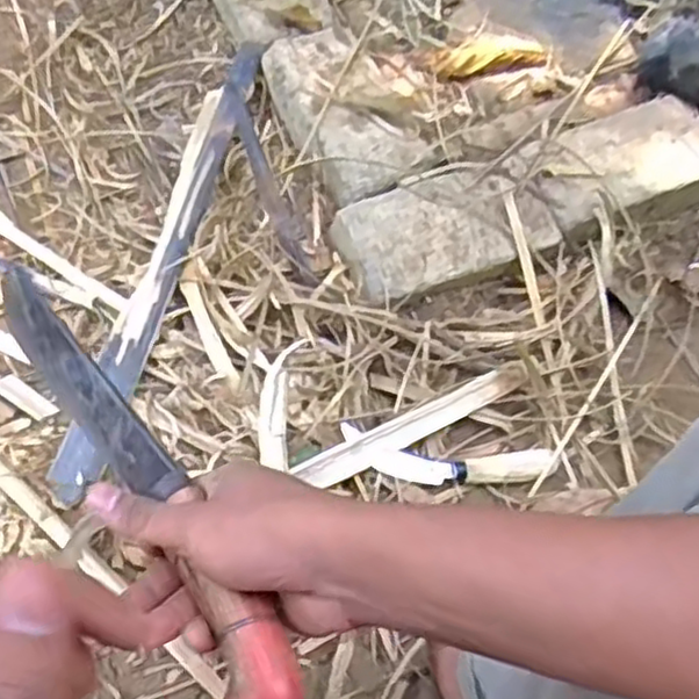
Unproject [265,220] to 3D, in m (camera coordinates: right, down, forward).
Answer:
(-0.083, -0.123, 0.815)

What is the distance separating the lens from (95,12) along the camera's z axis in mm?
1025

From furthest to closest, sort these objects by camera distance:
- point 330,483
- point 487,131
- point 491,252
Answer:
point 487,131 > point 491,252 > point 330,483

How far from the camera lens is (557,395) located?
84.0cm

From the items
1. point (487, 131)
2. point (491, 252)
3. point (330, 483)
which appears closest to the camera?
point (330, 483)

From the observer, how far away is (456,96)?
0.945 m

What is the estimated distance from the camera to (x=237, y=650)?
13.84 inches

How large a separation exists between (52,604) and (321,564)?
0.175 m

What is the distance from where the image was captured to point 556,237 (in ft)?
2.898

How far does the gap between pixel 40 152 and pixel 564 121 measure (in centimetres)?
58.1

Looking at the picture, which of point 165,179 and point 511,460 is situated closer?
point 511,460

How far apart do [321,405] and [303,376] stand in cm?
3.3

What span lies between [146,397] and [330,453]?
18.0 centimetres

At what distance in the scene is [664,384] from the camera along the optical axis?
0.885 meters

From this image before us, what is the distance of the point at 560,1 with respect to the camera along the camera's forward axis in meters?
1.083

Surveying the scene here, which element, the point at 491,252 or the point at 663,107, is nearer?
the point at 491,252

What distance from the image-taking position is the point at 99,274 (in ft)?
2.738

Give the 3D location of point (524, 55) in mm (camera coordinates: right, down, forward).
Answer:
(189, -324, 999)

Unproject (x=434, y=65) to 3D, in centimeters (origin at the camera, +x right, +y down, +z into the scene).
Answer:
(8.9, -31.1, 97.9)

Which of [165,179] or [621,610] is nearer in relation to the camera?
[621,610]

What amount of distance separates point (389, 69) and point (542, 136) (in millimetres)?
185

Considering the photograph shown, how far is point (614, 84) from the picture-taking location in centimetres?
103.8

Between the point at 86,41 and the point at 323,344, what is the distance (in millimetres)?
506
